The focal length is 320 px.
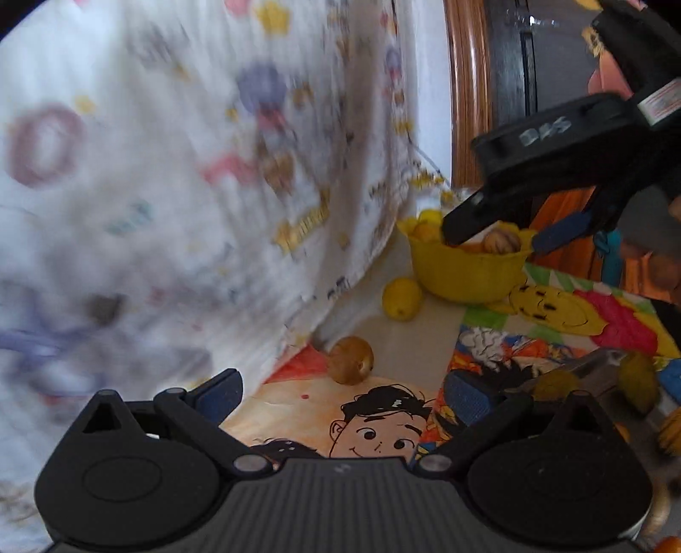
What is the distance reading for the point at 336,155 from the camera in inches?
9.11

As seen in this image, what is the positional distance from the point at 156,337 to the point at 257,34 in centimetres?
17.5

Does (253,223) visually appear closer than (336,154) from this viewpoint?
Yes

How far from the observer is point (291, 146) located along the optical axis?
0.595 ft

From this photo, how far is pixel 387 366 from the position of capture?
337 millimetres

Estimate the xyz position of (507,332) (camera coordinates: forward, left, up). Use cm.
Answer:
(36.7, -21.1, -4.7)

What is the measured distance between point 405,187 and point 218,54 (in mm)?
356

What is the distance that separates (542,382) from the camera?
0.772 ft

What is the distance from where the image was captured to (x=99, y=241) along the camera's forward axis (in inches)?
3.86

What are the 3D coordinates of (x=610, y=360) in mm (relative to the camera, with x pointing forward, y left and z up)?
(283, -333, -81)

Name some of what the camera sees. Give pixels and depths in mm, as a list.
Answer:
- cartoon-printed mat (379,430): 262 mm
- patterned white cloth (192,170): 128 mm
- yellow bowl (468,277): 389 mm
- brown round fruit (351,360): 299 mm
- yellow lemon (401,298): 394 mm

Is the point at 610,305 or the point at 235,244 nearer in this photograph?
the point at 235,244

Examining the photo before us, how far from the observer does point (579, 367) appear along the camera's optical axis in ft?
0.925

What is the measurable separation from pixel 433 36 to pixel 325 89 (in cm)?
44.2

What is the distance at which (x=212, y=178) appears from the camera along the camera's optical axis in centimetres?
13.9

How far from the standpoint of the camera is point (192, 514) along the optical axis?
0.042 meters

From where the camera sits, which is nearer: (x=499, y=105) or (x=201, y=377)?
(x=201, y=377)

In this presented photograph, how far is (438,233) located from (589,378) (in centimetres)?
28.4
